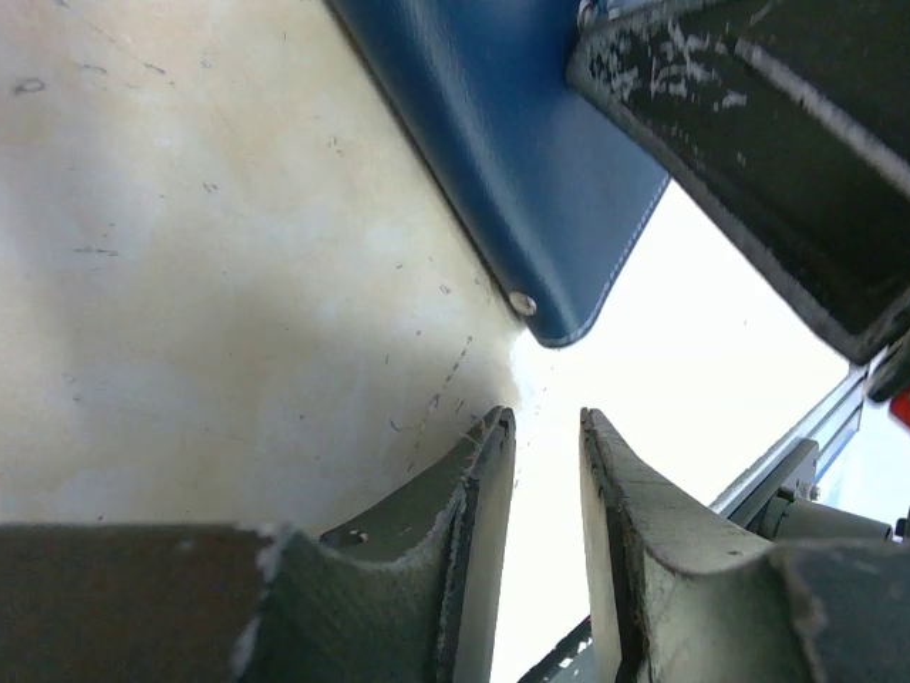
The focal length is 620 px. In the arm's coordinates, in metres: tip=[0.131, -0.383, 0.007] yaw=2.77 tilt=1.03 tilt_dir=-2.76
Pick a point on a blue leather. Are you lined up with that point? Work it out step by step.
Blue leather: at (550, 184)
Where the gripper would land if lowered vertically: (516, 414)
Gap right in the image: about -0.001 m
Gap up in the image: about 0.055 m
Image right, in the arm's axes = (cos(yaw), sin(yaw)) = (cos(2.77), sin(2.77)) = (-0.932, 0.363)
Image up, in the arm's axes = (-sin(yaw), cos(yaw)) = (-0.363, -0.932)
Move = gap right * image right + gap up * image up = -0.001 * (-0.932, 0.363) + 0.055 * (-0.363, -0.932) = (-0.019, -0.052) m
Goal = tip + move = (0.131, -0.383) + (-0.019, -0.052) = (0.112, -0.435) m
Distance to move = sqrt((-0.019)^2 + (-0.052)^2) = 0.055 m
Lined up (within 0.02 m)? 0.055 >= 0.02, so no
